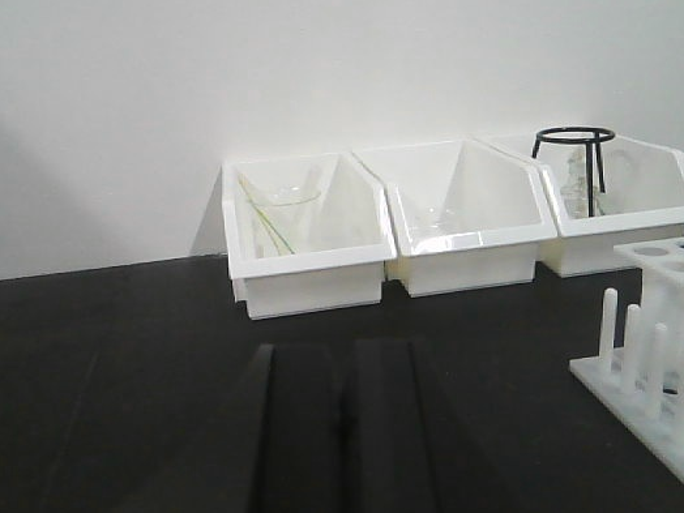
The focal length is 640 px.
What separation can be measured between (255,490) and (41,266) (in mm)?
784

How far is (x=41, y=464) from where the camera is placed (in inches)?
17.27

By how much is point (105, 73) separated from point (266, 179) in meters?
0.217

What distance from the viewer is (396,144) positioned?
0.808 metres

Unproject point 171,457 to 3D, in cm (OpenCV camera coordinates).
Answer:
(-11.3, 13.4, 43.5)

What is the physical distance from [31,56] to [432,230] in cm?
50.7

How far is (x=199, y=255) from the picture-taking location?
31.72 inches

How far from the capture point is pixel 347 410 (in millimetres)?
95

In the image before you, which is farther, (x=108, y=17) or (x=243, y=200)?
(x=108, y=17)

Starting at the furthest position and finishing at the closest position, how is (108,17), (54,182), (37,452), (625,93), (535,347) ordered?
(625,93) → (54,182) → (108,17) → (535,347) → (37,452)

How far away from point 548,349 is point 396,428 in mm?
478

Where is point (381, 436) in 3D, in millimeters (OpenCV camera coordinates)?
(5, 24, 88)

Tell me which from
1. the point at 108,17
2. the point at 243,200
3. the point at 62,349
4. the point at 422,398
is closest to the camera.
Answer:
the point at 422,398

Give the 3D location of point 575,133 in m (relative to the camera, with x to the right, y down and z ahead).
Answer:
(0.272, -0.144, 0.750)

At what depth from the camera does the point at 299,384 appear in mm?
102

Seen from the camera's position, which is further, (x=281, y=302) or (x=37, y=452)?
(x=281, y=302)

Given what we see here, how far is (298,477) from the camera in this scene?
3.28 inches

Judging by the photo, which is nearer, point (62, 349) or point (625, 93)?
point (62, 349)

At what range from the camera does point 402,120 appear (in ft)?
2.620

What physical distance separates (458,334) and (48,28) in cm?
54.2

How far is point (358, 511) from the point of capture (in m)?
0.076

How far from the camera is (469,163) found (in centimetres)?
79.9

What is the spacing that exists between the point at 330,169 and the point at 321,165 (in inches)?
0.48
